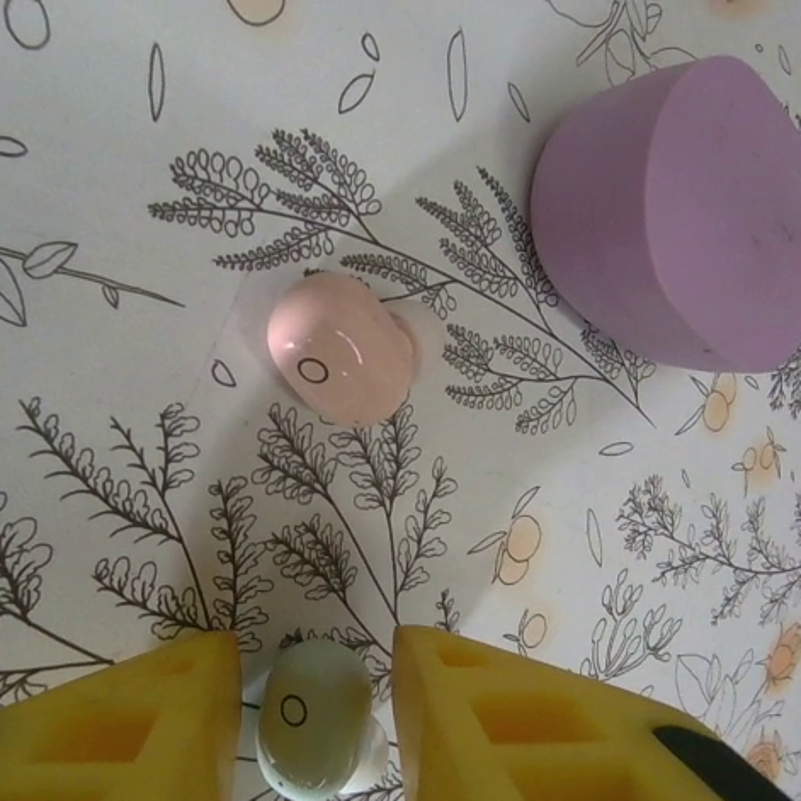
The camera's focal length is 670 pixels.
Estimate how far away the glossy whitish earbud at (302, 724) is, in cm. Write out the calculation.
Real span ≈ 1.7 cm
Endpoints: (256, 736), (371, 707)
Apparent span = √((371 − 256)² + (736 − 707)²) = 119 px
Depth = focal length × real span / apparent span = 670 × 1.7 / 119 = 9.6 cm
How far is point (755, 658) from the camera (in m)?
0.182
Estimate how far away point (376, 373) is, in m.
0.083
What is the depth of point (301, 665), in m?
0.091
